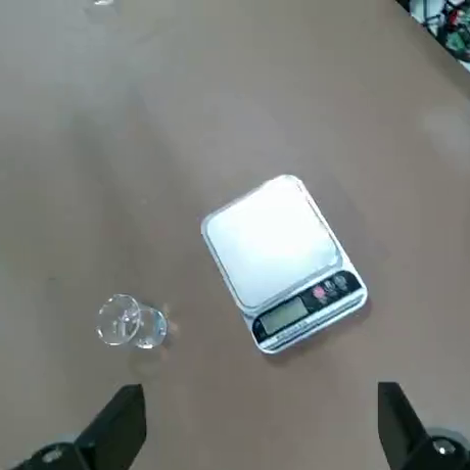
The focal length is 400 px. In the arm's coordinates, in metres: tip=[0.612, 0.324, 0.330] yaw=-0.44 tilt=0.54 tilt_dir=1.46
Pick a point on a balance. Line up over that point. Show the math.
Balance: pixel (292, 280)
Going straight down, the gripper lands at: (334, 401)
Error right in the image ≈ -0.040 m
Error up in the image ≈ 0.136 m
Image right, in the arm's axes = (cos(yaw), sin(yaw)) = (cos(-0.44), sin(-0.44)) = (0.905, -0.426)
Image up, in the arm's axes = (-sin(yaw), cos(yaw)) = (0.426, 0.905)
Move = error right * image right + error up * image up = -0.040 * (0.905, -0.426) + 0.136 * (0.426, 0.905) = (0.022, 0.140) m
Goal = tip + move = (0.612, 0.324) + (0.022, 0.140) = (0.634, 0.464) m
Distance to move = sqrt(0.022^2 + 0.140^2) = 0.142 m
Lined up before the move (within 0.02 m)? 0.142 >= 0.02, so no
